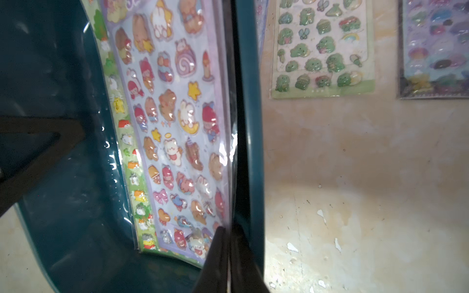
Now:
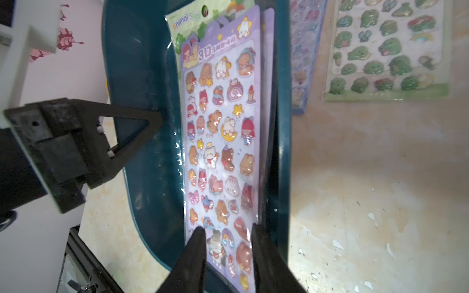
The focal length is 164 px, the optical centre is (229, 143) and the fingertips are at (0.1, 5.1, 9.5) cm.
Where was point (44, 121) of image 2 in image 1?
out of view
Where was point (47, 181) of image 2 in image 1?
out of view
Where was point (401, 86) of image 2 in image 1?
[337, 83]
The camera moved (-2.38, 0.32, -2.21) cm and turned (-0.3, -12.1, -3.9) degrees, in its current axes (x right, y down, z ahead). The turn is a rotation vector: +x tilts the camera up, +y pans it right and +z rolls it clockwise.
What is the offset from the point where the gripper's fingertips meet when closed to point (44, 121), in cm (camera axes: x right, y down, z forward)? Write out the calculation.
Match in image 1: out of view, so can't triangulate
Depth ≈ 10.4 cm
Right of the camera = (x - centre x) * depth / focal length = (44 - 229) * 10.4 / 164 = -11.7 cm
Down from the camera = (y - centre y) * depth / focal length = (121 - 143) * 10.4 / 164 = -1.4 cm
From the fingertips = (right, down, depth) - fingertips = (-11.7, -1.4, 10.4) - (0.1, 5.1, 9.5) = (-11.8, -6.5, 0.9) cm
Between the fingers? no
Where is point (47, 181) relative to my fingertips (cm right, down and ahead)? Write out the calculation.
Match in image 1: out of view, so can't triangulate
Depth ≈ 10.7 cm
Right of the camera = (x - centre x) * depth / focal length = (47 - 229) * 10.7 / 164 = -11.9 cm
Down from the camera = (y - centre y) * depth / focal length = (181 - 143) * 10.7 / 164 = 2.5 cm
From the fingertips = (right, down, depth) - fingertips = (-11.9, 2.5, 10.7) - (0.1, 5.1, 9.5) = (-12.0, -2.6, 1.2) cm
Between the fingers? no
